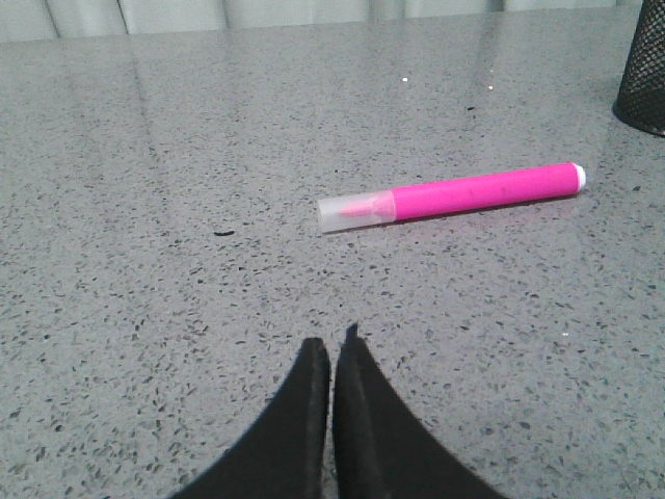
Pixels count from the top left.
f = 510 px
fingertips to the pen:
0.14 metres.
